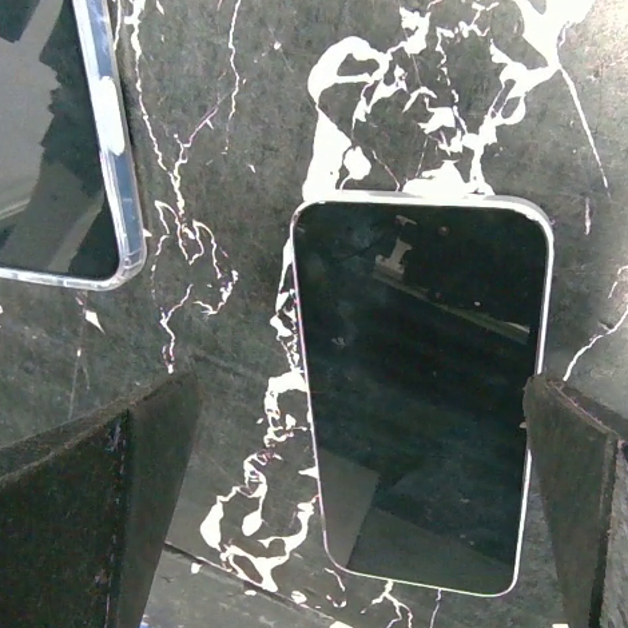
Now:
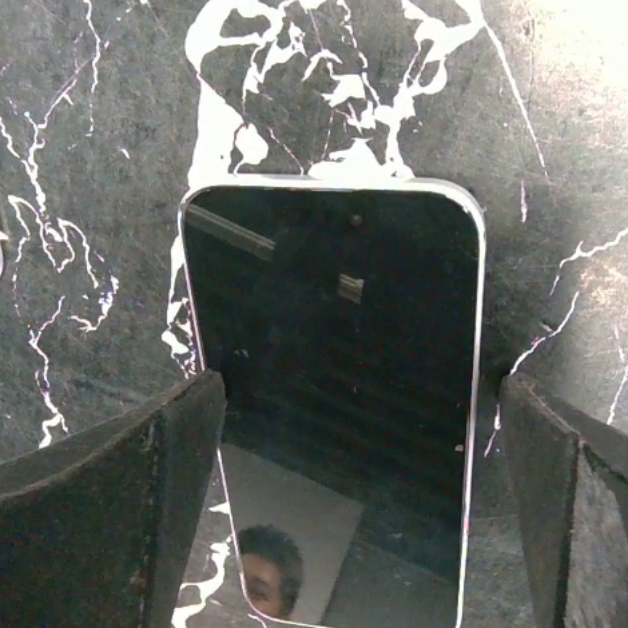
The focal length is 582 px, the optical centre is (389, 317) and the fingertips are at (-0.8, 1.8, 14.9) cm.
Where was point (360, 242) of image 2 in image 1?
[444, 249]
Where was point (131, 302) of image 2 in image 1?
[247, 291]
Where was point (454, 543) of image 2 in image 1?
[516, 510]
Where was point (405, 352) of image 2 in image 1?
[479, 343]
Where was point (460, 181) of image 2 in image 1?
[533, 198]
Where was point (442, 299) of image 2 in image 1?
[514, 299]
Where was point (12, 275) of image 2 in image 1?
[152, 266]
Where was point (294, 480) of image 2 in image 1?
[376, 450]
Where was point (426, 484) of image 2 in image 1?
[494, 455]
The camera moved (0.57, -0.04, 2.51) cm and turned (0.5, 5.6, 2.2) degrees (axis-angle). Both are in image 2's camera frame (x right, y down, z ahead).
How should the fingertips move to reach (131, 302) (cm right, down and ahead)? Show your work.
Same point in image 1: (247, 291)
Lens distortion: small
Corrected for the turn = (247, 291) rotated by (-0.5, -5.6, -2.2) degrees = (184, 302)
Shift in x = 184 − 131 = 53 px
Pixels from centre = 184 − 389 = -205 px
Depth = (focal length × move right − pixels from centre × move ahead) / shift = (582 × 0.57 − (-205) × 2.51) / 53 = (331.74 − (-514.55)) / 53 = 846.29 / 53 = 16.0 cm
Right of the camera = (x − centre x) × depth / focal length = (131 − 389) × 16.0 / 582 = -7.1 cm
Down from the camera = (y − centre y) × depth / focal length = (302 − 317) × 16.0 / 582 = -0.4 cm
From the fingertips = (right, down, depth) − fingertips = (-7.1, -0.4, 16.0) − (-0.8, 1.8, 14.9) = (-6.3, -2.2, 1.1) cm
If I closed now, would that point be between the fingertips? no
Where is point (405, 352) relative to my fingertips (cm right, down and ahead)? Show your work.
Same point in image 1: (479, 343)
Lens distortion: small, but the point shifts too little to triangulate reliably
Estimated depth ≈ 14.3 cm
Right of the camera = (x − centre x) × depth / focal length = (405 − 389) × 14.3 / 582 = 0.4 cm
Down from the camera = (y − centre y) × depth / focal length = (352 − 317) × 14.3 / 582 = 0.9 cm
From the fingertips = (right, down, depth) − fingertips = (0.4, 0.9, 14.3) − (-0.8, 1.8, 14.9) = (1.2, -0.9, -0.6) cm
If I closed now, would that point be between the fingertips? maybe
